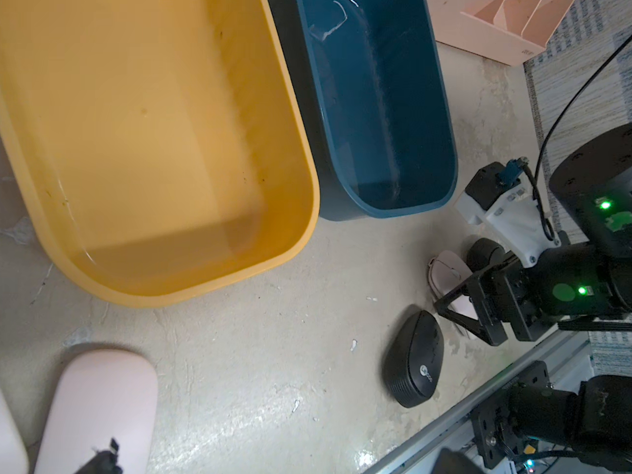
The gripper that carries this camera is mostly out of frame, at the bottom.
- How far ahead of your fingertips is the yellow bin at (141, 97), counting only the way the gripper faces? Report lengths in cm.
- 19.5cm
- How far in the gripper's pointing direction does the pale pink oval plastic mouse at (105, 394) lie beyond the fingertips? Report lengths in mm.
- 85mm
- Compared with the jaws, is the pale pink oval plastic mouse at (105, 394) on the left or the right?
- left
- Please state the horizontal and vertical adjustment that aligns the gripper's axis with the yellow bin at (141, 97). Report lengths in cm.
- 10.0cm left / 9.2cm up
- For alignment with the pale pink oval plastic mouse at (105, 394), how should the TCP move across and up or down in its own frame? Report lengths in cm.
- 10.8cm left / 5.8cm down
